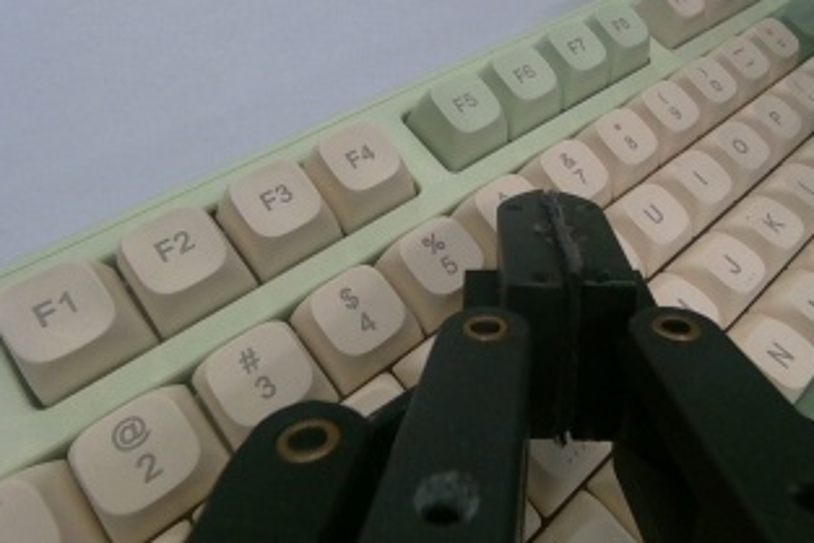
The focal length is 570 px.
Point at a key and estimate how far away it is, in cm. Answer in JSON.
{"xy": [180, 266], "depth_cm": 9.5}
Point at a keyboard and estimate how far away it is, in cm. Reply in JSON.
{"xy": [703, 105], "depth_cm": 15.0}
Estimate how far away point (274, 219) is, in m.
0.103
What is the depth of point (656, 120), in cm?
14.1
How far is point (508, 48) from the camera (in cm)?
14.9
